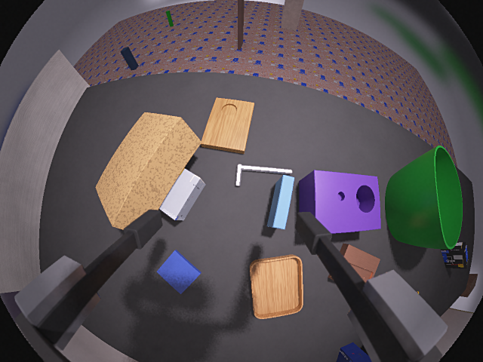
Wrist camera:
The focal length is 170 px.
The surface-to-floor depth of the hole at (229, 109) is 0.004 meters.
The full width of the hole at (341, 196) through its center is 0.011 meters.
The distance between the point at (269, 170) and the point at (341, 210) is 0.111 meters.
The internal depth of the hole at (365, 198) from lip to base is 0.035 meters.
